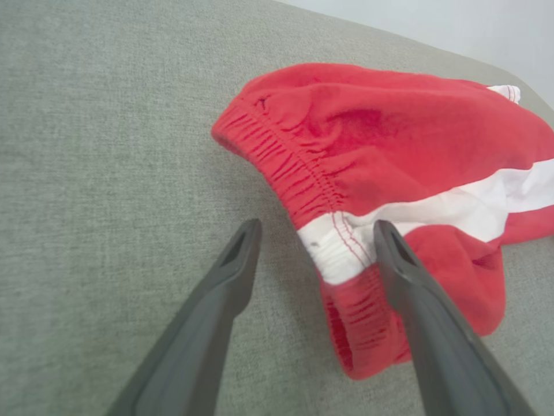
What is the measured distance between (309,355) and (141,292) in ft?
0.241

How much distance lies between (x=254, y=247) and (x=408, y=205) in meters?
0.073

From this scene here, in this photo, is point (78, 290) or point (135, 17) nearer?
point (78, 290)

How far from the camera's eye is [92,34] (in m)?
0.178

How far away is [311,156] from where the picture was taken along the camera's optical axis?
110 mm

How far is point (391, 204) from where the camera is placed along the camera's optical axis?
116 mm

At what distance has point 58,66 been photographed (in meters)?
0.155

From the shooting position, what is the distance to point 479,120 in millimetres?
144

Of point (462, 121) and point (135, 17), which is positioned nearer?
point (462, 121)

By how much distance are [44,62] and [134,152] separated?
7.6 centimetres

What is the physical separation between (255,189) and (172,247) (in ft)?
0.165

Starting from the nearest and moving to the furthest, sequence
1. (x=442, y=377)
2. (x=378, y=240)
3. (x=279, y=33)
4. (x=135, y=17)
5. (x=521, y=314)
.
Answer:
1. (x=442, y=377)
2. (x=378, y=240)
3. (x=521, y=314)
4. (x=135, y=17)
5. (x=279, y=33)

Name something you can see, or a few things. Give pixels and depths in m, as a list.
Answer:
- elastic waistband (284, 167): 0.107 m

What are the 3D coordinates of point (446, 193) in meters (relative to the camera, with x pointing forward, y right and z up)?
(0.139, 0.090, 0.008)

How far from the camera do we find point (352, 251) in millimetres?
99

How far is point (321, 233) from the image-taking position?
100 millimetres

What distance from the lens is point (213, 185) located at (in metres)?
0.143

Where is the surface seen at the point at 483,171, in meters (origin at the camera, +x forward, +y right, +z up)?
(0.157, 0.126, 0.023)
